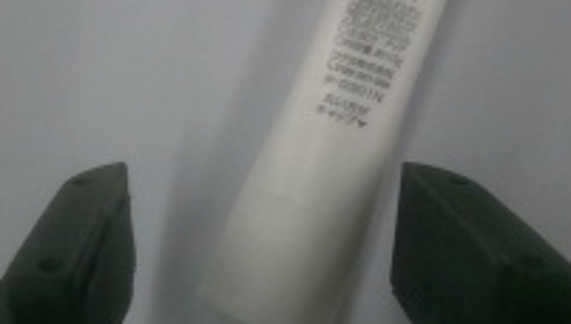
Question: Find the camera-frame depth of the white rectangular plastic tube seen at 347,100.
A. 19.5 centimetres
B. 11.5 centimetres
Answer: B. 11.5 centimetres

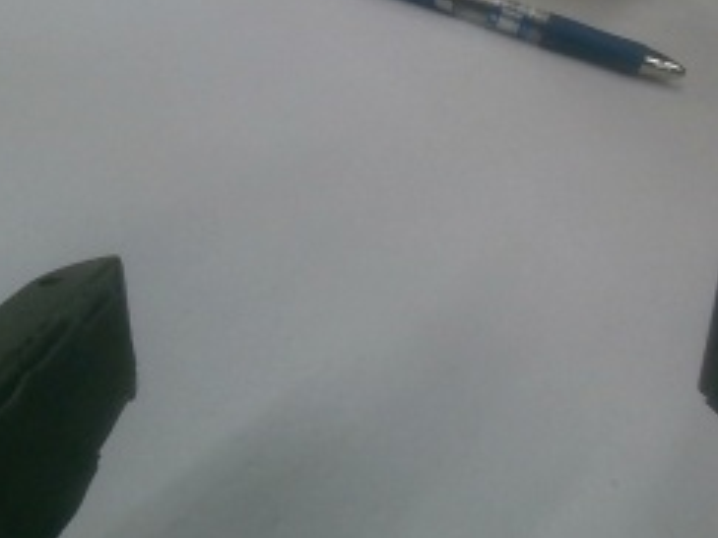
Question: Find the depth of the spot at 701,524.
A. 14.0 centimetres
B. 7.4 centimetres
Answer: A. 14.0 centimetres

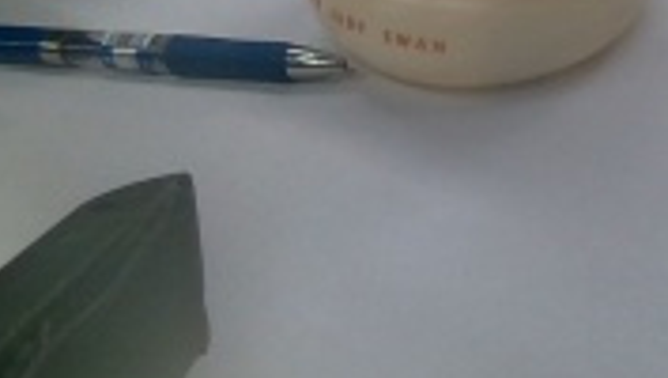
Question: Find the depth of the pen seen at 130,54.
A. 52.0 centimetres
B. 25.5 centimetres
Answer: B. 25.5 centimetres

